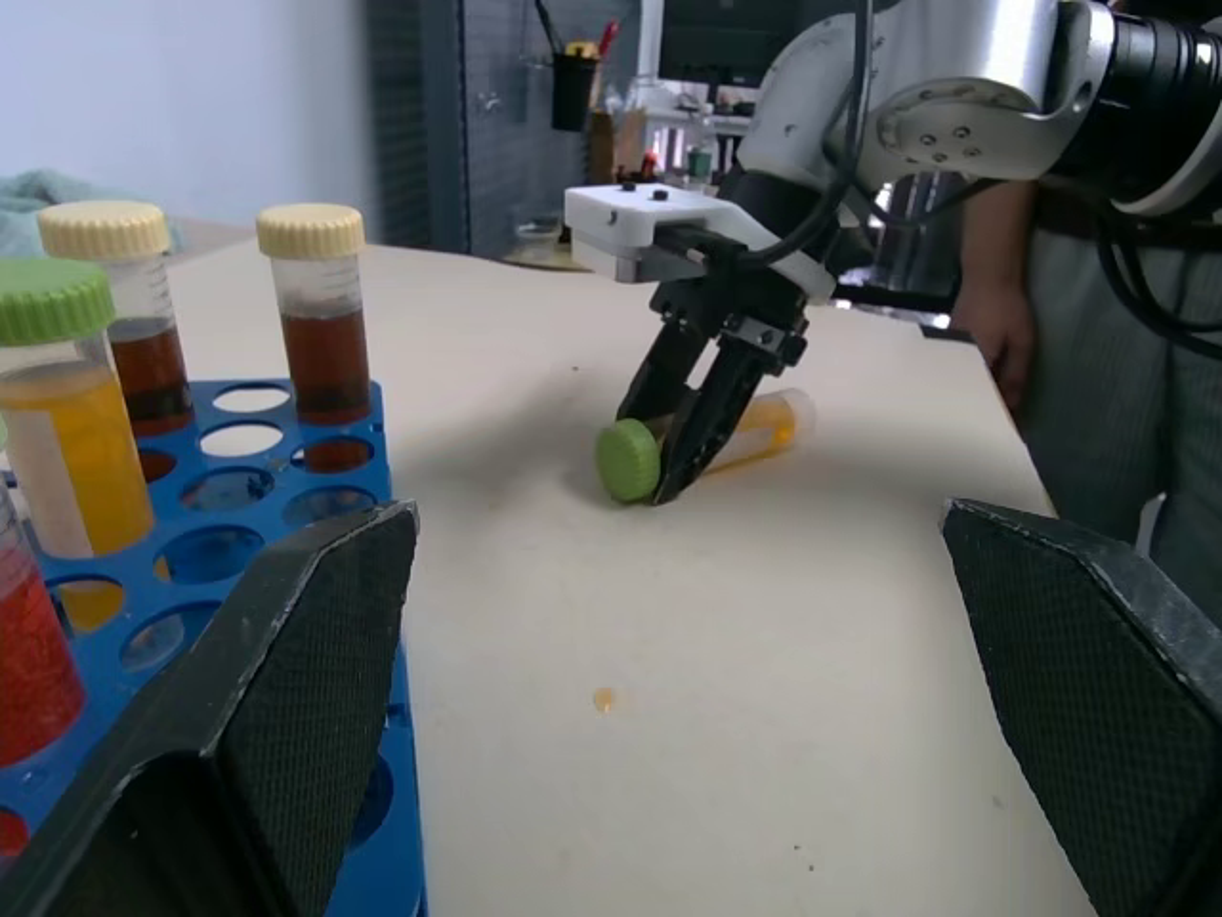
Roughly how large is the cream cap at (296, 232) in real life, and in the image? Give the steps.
Physical size ≈ 3.3 cm
Endpoints: (258, 232), (363, 232)
Size in pixels = 363 - 258 = 105 px
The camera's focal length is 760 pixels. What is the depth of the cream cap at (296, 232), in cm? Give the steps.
Depth = focal length × physical size / size in pixels = 760 × 3.3 / 105 = 23.9 cm
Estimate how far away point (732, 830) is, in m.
0.194
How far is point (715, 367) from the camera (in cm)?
31.4
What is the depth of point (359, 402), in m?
0.283
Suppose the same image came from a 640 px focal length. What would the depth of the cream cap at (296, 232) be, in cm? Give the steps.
Depth = focal length × physical size / size in pixels = 640 × 3.3 / 105 = 20.1 cm
